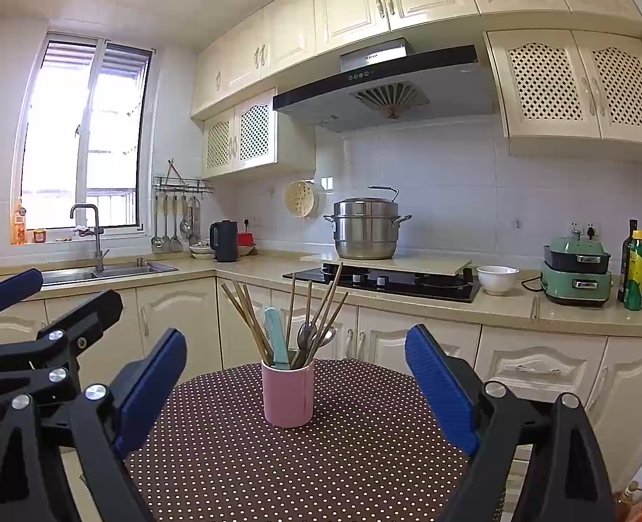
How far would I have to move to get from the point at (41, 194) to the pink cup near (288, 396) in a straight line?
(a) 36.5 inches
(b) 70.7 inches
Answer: (b) 70.7 inches
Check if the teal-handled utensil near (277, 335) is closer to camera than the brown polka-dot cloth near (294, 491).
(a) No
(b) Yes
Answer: (a) No
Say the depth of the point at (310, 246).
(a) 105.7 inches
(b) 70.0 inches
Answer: (b) 70.0 inches
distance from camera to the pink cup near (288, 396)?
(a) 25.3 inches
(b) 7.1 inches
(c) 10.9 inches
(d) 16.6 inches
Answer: (d) 16.6 inches
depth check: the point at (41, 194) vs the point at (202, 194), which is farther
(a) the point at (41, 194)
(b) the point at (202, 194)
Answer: (b) the point at (202, 194)
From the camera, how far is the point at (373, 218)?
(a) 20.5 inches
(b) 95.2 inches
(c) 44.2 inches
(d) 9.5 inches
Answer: (c) 44.2 inches
